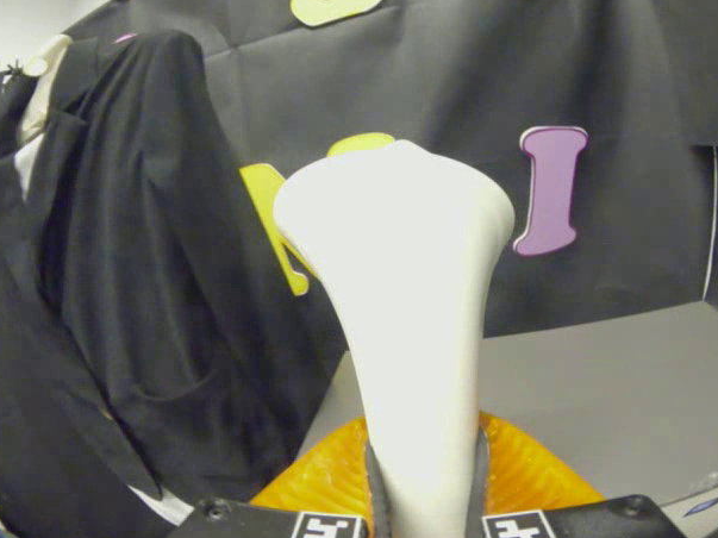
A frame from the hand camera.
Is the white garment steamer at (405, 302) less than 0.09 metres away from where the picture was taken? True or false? false
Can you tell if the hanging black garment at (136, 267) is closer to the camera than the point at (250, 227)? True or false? true
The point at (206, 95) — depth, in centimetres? I'd say 29.9 centimetres.
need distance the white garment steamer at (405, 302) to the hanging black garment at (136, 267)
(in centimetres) That's roughly 26.7 centimetres.
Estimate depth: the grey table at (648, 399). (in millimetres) I'd estimate 274 millimetres.
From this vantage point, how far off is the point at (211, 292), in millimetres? Its depth is about 313 millimetres.
